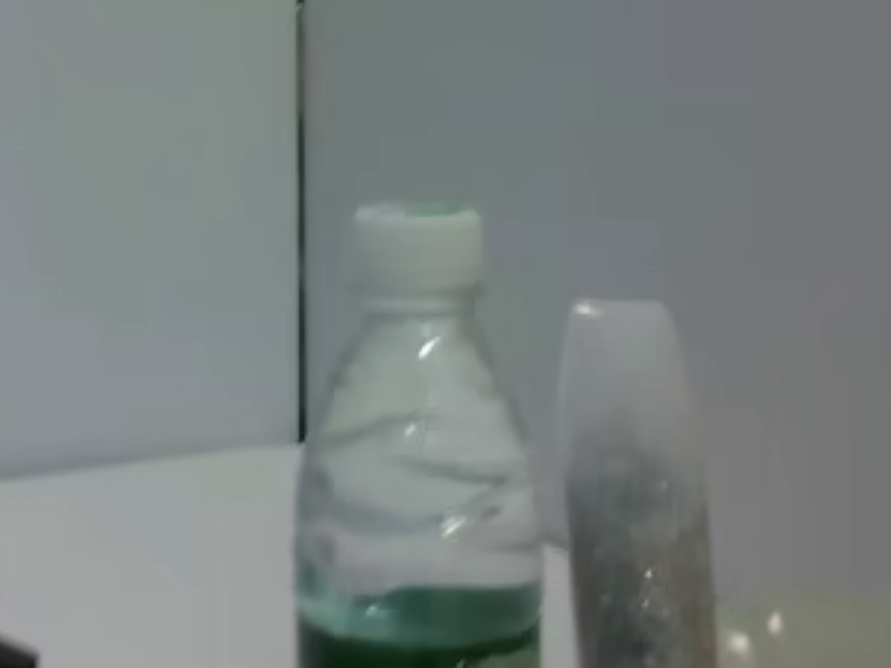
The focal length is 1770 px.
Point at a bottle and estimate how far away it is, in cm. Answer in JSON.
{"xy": [417, 511], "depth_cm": 40.7}
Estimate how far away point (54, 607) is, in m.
0.683
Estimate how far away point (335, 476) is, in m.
0.416
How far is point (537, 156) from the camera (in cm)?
75.6
